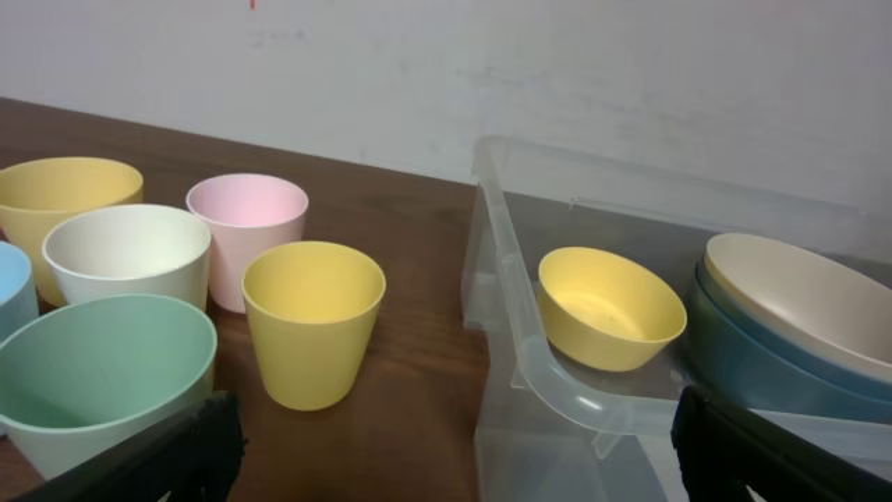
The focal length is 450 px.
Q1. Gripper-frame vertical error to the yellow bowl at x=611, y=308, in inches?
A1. Down: 6.1 in.

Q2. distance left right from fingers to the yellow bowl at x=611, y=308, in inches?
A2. Right: 5.8 in.

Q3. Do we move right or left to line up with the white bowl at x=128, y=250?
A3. Left.

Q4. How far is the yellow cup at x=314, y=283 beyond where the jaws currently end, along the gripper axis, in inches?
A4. About 7.2 in.

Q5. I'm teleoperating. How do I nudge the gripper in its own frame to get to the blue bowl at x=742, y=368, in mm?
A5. Right: 209 mm; down: 143 mm; forward: 181 mm.

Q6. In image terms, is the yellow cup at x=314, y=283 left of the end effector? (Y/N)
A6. Y.

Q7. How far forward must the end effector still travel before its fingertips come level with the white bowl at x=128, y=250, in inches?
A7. About 7.1 in.

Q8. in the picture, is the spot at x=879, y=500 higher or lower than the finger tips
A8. Lower.

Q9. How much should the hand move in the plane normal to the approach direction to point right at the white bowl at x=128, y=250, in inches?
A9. Left: 7.9 in; down: 2.0 in.

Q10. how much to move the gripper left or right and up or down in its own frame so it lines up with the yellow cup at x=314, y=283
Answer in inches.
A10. Left: 3.4 in; down: 2.9 in.

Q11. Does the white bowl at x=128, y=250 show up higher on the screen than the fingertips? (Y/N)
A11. Y.

